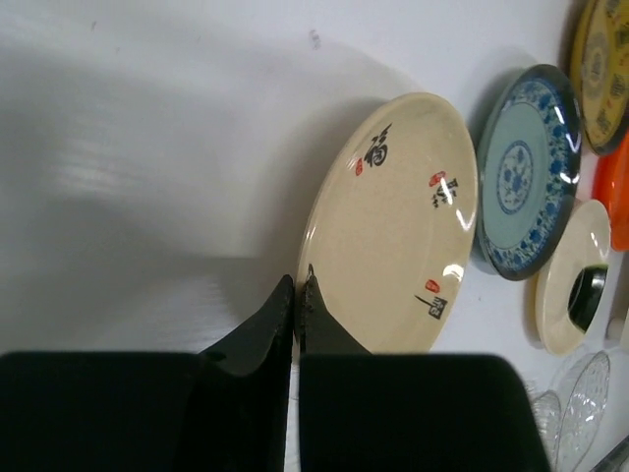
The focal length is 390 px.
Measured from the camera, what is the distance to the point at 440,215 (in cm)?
23.0

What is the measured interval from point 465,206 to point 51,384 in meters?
0.23

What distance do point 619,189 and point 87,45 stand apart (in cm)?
50.6

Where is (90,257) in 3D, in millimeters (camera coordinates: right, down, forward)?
(-75, 6, 128)

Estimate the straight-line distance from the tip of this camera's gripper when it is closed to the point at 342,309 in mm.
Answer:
48

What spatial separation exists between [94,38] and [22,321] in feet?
0.30

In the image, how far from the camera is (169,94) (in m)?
0.13

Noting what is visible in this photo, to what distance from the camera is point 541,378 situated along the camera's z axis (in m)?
0.39

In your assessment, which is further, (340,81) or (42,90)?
(340,81)

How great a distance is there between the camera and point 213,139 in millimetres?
146

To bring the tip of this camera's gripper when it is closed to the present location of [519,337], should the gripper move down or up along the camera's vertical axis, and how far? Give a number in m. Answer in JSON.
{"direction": "down", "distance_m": 0.071}

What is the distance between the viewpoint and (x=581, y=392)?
0.48m

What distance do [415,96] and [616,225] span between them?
15.72 inches

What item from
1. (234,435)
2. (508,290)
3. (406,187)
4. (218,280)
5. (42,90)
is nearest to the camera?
(234,435)

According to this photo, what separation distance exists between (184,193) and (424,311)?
158 mm

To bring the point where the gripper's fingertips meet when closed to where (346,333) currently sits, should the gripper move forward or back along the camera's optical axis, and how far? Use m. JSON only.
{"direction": "back", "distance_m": 0.058}

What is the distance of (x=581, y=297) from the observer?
40.0cm

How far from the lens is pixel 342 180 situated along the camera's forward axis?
16.4cm

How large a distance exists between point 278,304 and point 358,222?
3.30 inches

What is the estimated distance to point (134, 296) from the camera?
0.14 metres

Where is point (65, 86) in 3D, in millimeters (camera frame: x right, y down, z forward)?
(-76, -47, 116)

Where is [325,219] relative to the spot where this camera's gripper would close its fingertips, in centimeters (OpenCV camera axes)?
(1.1, -2.5, 1.4)

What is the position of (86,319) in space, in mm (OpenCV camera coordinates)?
(-77, 27, 130)

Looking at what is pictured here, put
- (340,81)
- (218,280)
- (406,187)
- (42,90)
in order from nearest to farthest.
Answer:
(42,90)
(218,280)
(340,81)
(406,187)

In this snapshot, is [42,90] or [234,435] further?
[42,90]

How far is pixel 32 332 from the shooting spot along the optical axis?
0.12 meters

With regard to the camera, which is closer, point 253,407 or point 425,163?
point 253,407
